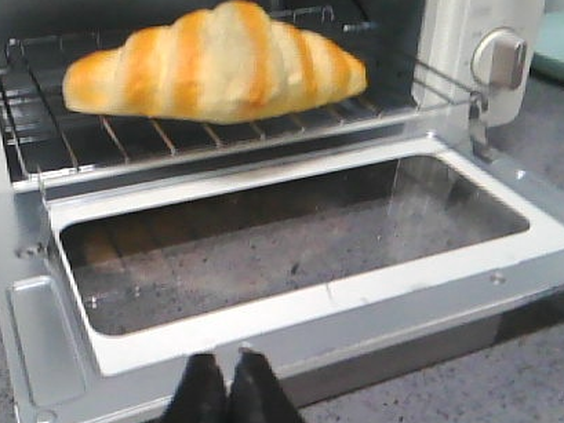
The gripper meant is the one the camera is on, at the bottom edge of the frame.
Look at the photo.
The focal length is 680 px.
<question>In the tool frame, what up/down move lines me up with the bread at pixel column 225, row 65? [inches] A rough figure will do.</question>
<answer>up 1 in</answer>
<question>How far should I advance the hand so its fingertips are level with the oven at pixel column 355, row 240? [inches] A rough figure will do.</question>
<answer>about 10 in</answer>
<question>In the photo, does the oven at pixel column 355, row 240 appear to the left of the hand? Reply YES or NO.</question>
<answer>NO</answer>
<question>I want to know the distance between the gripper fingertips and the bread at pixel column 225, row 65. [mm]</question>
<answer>about 221 mm</answer>
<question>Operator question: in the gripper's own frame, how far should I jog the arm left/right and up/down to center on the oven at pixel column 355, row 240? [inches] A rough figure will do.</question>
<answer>right 3 in and down 3 in</answer>
